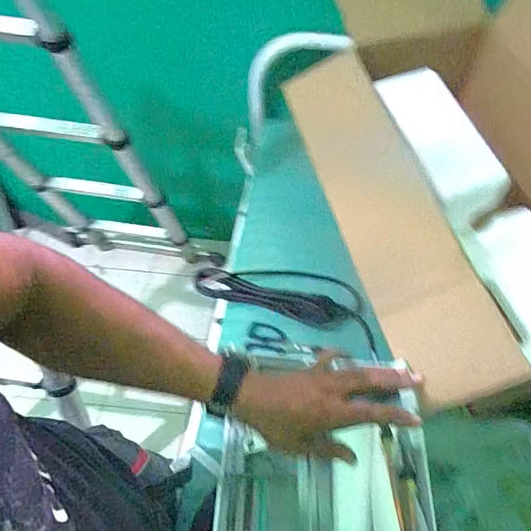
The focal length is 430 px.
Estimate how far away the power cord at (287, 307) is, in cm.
93.4
